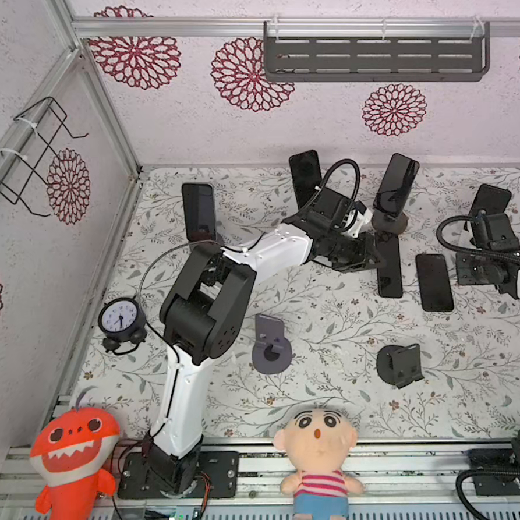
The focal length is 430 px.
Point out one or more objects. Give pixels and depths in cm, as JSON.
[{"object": "front right black stand", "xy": [395, 358], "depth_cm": 80.3}, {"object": "front left grey round stand", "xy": [272, 352], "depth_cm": 84.6}]
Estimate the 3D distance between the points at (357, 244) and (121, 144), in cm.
73.5
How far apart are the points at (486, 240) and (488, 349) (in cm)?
30.3
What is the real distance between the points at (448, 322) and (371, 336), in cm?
17.4
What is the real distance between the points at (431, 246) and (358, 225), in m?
0.269
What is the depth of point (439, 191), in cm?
118.6
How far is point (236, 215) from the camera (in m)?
1.135
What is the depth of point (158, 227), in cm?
111.2
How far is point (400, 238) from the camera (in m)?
1.088
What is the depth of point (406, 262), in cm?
104.1
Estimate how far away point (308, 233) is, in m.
0.727
